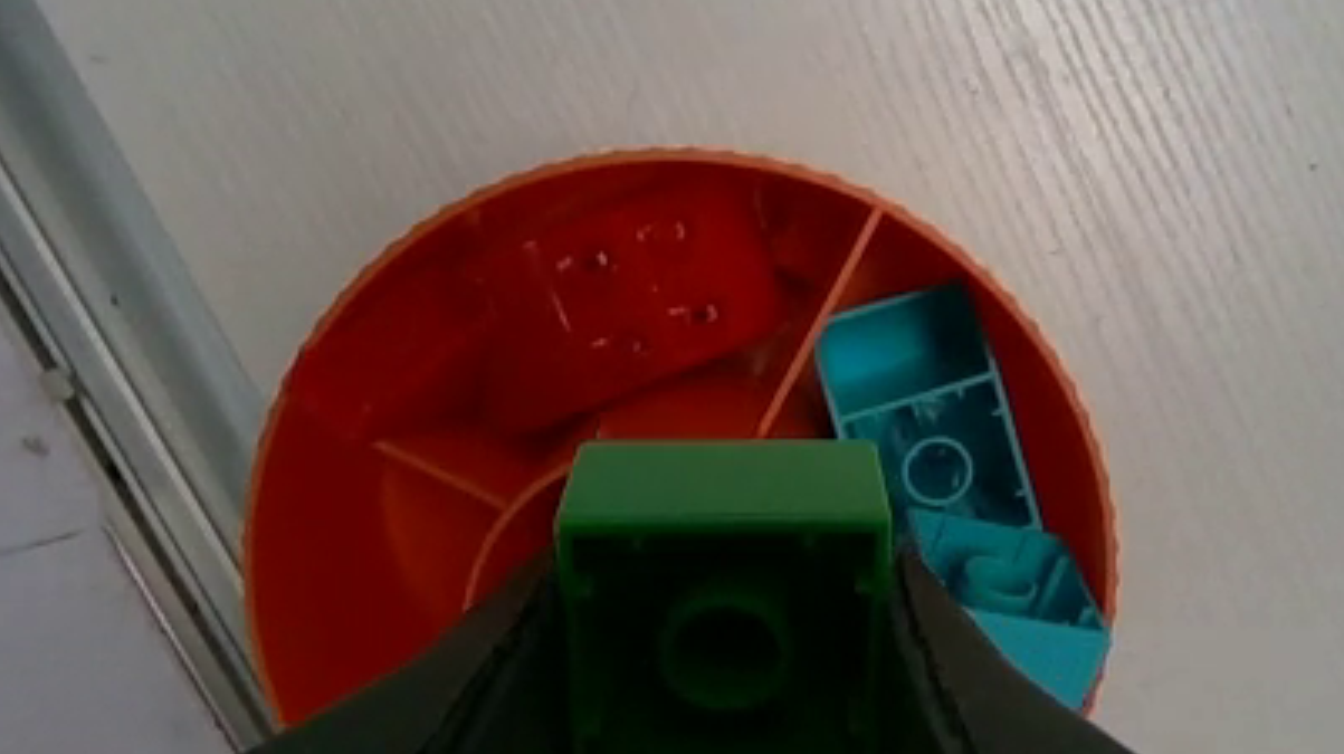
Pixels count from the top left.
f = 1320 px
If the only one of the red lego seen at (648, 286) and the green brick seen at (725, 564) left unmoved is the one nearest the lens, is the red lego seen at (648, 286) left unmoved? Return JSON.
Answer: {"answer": "no"}
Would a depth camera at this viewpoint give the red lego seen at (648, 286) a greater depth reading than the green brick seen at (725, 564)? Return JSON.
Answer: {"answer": "yes"}
